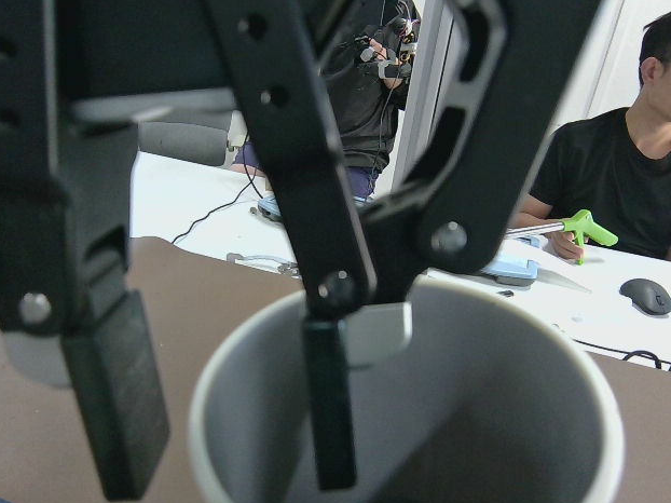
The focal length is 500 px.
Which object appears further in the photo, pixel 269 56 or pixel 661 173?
pixel 661 173

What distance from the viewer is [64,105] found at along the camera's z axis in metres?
0.076

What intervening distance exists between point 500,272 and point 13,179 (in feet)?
3.103

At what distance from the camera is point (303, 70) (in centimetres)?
7.3

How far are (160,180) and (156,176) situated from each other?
0.039 meters

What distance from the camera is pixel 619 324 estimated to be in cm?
87.3

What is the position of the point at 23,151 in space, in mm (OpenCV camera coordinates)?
(-47, -15, 75)

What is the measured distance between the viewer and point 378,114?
155.8 cm

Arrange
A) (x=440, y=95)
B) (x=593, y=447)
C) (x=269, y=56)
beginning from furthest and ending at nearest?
1. (x=440, y=95)
2. (x=593, y=447)
3. (x=269, y=56)

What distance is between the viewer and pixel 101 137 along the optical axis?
8.8 cm

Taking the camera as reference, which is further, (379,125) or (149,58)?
(379,125)

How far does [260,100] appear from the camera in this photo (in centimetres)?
7.5

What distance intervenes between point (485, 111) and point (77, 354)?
84 millimetres

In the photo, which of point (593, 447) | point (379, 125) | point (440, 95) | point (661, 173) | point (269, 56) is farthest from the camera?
point (379, 125)

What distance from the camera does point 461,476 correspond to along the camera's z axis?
14.6cm

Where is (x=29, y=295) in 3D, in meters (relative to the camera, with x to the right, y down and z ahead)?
(-0.052, 0.007, 0.085)

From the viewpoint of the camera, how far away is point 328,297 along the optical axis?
89mm

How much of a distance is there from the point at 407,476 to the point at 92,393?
97mm

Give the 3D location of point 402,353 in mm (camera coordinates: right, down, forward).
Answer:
(19, 28, 138)

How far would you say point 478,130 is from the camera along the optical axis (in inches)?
3.18

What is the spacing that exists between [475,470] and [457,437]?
0.011m

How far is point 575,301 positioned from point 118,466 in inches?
37.79

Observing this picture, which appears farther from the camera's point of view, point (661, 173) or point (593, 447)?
point (661, 173)
